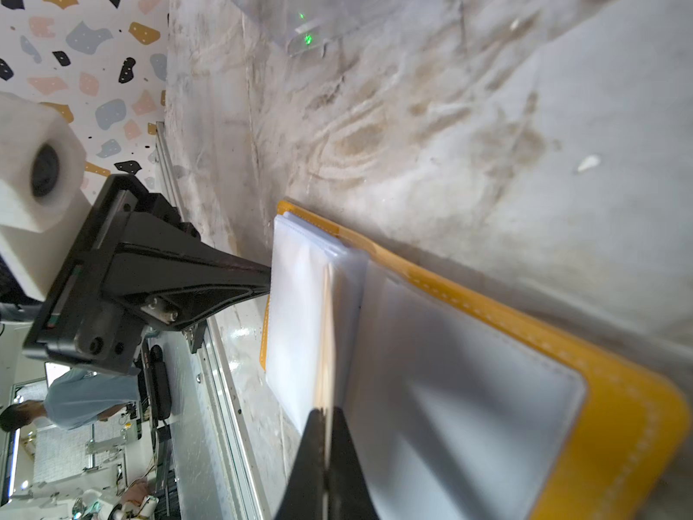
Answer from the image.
I need to know: is the spot at (416, 148) over 50mm from the camera? True or false?
True
I need to know: is the spot at (398, 345) over 38mm from the camera? True or false?
True
I need to know: is the spot at (360, 157) over 200mm from the camera? True or false?
False
I need to know: is the spot at (43, 326) over 300mm from the camera? True or false?
False
I need to know: is the spot at (303, 467) over 38mm from the camera? True or false?
True
